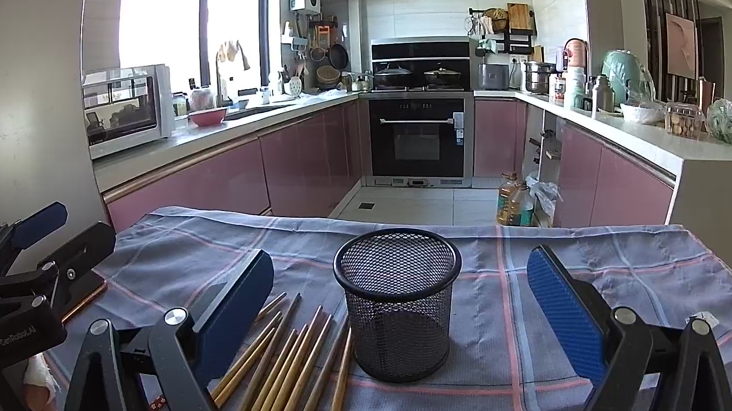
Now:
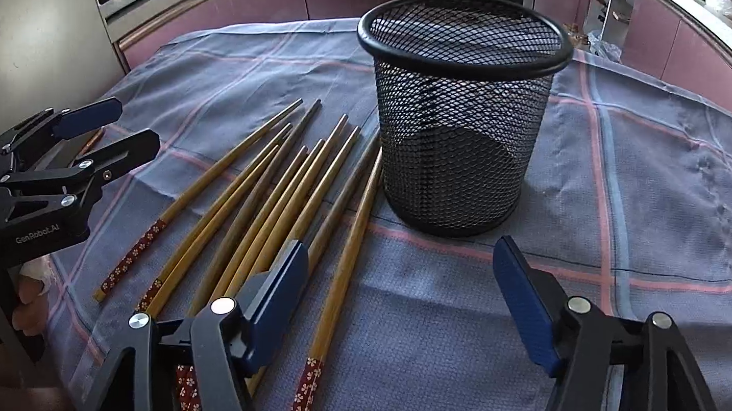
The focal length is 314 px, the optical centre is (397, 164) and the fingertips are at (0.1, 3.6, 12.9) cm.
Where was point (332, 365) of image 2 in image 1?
out of view
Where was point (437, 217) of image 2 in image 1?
[392, 371]
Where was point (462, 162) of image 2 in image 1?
[406, 335]
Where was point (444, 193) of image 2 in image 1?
[395, 356]
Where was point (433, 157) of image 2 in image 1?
[385, 335]
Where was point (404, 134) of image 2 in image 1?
[364, 321]
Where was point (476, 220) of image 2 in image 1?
[419, 369]
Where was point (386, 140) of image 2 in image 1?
[353, 327]
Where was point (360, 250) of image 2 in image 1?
[344, 395]
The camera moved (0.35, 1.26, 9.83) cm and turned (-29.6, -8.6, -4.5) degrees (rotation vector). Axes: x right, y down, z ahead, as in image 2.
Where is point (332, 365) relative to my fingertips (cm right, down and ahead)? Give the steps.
In image 1: out of view, so can't triangulate
Depth: about 11.2 cm
Right of the camera: about -2.8 cm
Down from the camera: about 8.6 cm
Offset = (right, down, depth) - fingertips = (-2.8, 8.6, 11.2) - (0.1, 3.6, 12.9) = (-2.9, 5.0, -1.7) cm
Between the fingers? no
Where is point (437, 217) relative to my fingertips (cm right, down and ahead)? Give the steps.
In image 1: (392, 371)
Lens distortion: too large to triangulate
Depth: about 15.0 cm
Right of the camera = (x - centre x) * depth / focal length = (437 - 397) * 15.0 / 314 = 1.9 cm
Down from the camera = (y - centre y) * depth / focal length = (217 - 164) * 15.0 / 314 = 2.5 cm
Offset = (right, down, depth) - fingertips = (1.9, 2.5, 15.0) - (0.1, 3.6, 12.9) = (1.8, -1.1, 2.1) cm
Between the fingers? no
